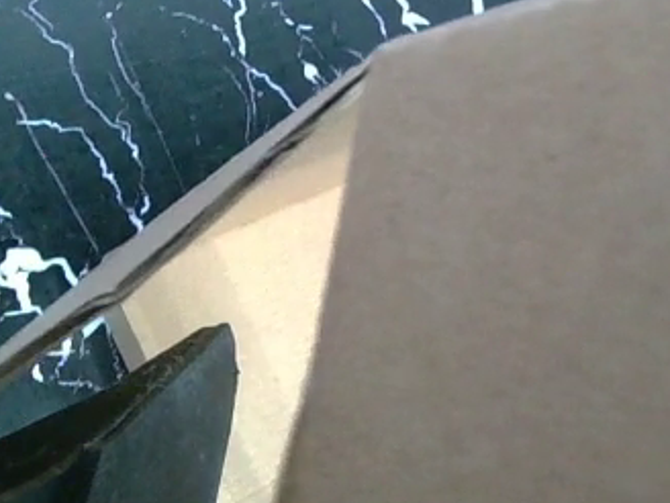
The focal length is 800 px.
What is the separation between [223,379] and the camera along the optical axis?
0.143m

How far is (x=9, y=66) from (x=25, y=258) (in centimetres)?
6.8

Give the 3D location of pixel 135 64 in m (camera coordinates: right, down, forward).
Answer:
(-0.074, -0.070, 0.308)

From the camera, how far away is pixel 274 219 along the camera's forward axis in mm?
318

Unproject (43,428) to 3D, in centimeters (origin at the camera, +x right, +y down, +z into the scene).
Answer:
(-3.5, 2.1, 10.0)

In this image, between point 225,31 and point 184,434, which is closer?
point 184,434

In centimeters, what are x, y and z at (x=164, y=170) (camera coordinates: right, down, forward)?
(-6.3, -3.0, 30.6)

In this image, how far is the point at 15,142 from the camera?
290mm

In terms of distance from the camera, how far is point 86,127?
299 millimetres

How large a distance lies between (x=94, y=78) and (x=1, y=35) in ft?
0.110

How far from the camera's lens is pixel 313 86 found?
0.332 m

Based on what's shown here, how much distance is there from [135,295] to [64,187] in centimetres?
4.6

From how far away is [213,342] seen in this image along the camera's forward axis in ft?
0.449

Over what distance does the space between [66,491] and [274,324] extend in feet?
0.747

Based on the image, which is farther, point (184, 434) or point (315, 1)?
point (315, 1)

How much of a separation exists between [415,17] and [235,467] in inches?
8.07

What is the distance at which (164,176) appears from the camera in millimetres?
306

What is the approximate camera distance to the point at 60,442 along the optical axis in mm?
94

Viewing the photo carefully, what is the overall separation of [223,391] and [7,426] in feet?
0.542

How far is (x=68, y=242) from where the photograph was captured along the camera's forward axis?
291 millimetres
